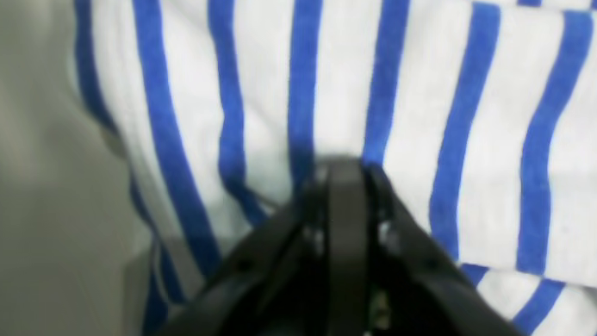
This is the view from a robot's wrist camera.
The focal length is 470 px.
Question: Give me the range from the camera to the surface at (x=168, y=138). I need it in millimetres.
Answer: The surface at (x=168, y=138) sits about 129 millimetres away.

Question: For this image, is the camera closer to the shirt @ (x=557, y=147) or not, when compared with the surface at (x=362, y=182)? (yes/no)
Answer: no

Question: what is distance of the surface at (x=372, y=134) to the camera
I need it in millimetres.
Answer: Roughly 126 millimetres from the viewpoint.

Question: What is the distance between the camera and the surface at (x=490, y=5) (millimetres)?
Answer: Around 131 millimetres.

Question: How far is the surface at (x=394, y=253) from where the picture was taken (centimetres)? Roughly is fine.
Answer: About 9 centimetres.

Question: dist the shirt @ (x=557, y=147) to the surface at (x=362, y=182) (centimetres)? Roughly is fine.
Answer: Straight line: 7 centimetres.

